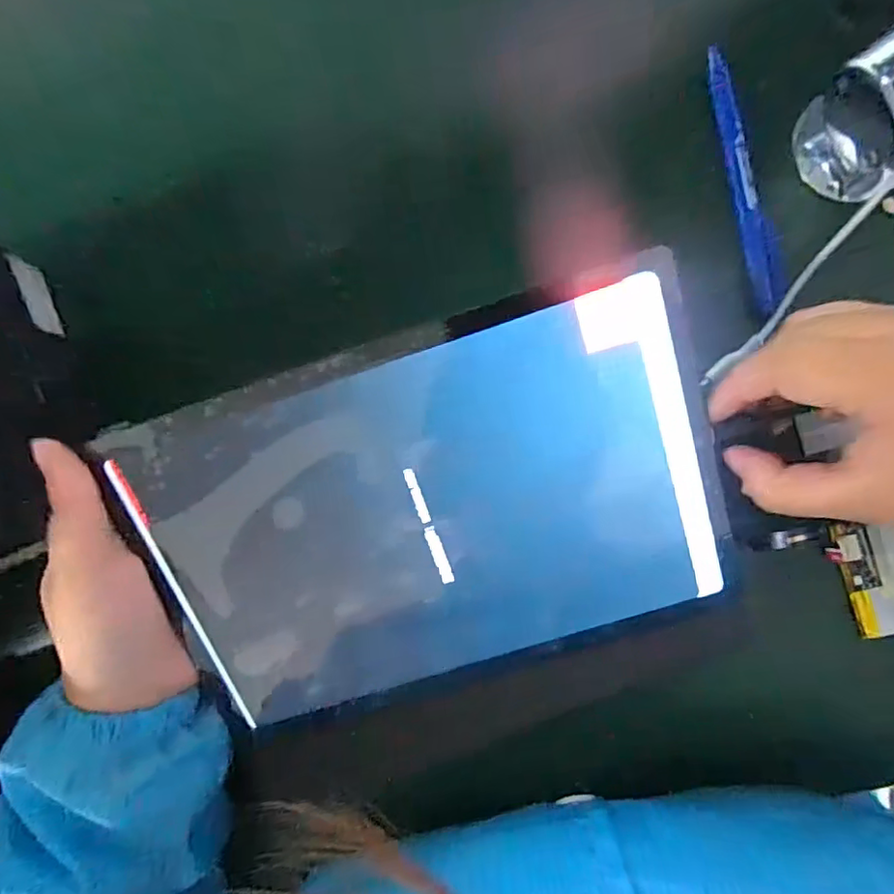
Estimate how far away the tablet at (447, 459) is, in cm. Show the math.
Opposite edges: (169, 593), (704, 418)
Real span ≈ 23.2 cm
Apparent span = √((704 - 169)² + (593 - 418)²) = 563 px
Focal length ≈ 570 px
Distance = focal length · real span / apparent span = 570 · 23.2 / 563 = 23.5 cm
